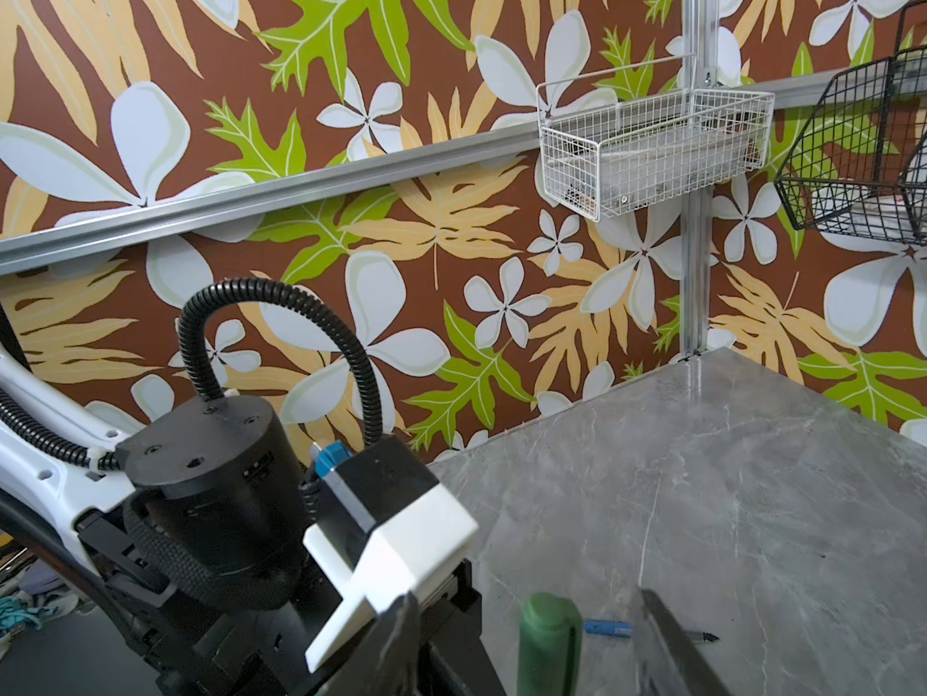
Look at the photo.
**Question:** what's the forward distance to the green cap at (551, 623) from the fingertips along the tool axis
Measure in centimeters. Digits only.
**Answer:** 0.5

